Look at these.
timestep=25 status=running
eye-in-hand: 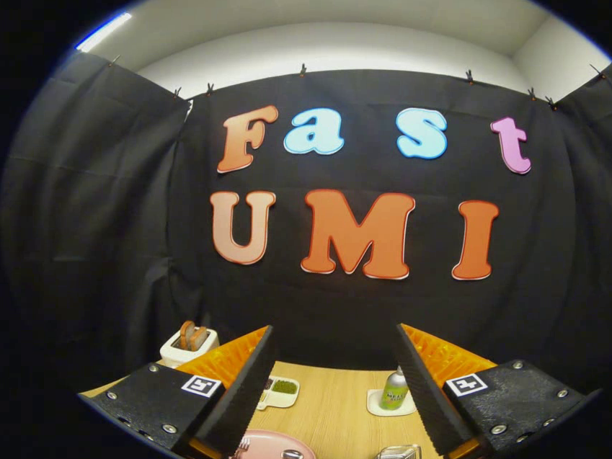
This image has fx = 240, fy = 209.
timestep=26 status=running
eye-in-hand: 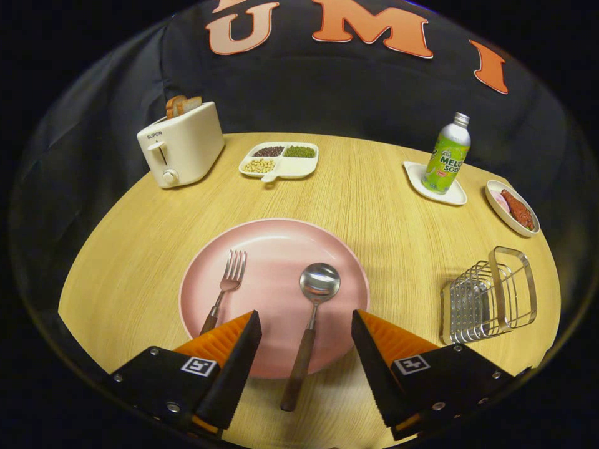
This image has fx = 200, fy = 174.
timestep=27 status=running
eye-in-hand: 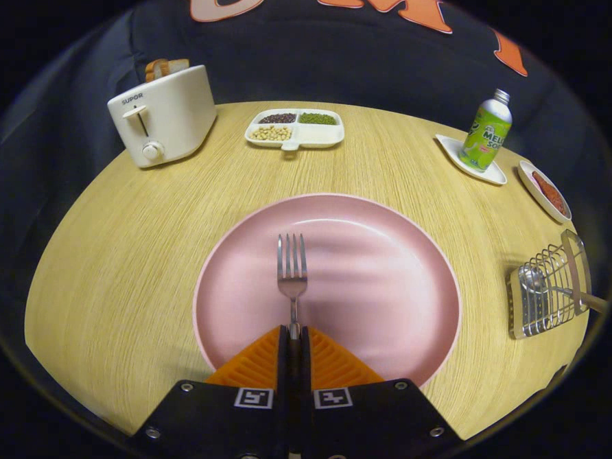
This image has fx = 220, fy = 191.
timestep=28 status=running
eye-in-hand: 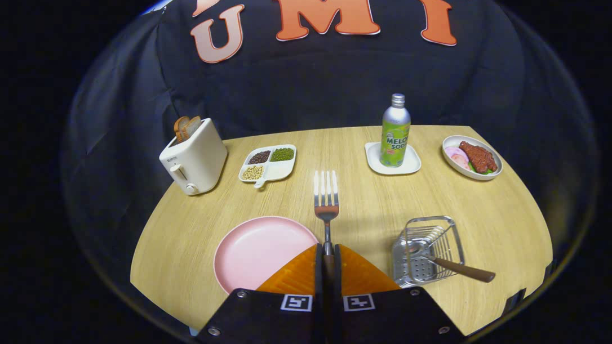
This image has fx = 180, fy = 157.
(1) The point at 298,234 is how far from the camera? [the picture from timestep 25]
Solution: I'd say 78.2 centimeters.
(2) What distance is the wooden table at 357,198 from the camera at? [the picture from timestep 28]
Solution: 36.8 centimeters or so.
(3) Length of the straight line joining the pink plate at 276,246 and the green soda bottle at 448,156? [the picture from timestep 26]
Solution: 33.4 centimeters or so.
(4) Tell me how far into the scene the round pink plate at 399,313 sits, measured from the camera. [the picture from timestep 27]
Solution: That's 16.0 centimeters.
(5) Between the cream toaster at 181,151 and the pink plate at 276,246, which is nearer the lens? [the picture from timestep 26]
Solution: The pink plate is nearer.
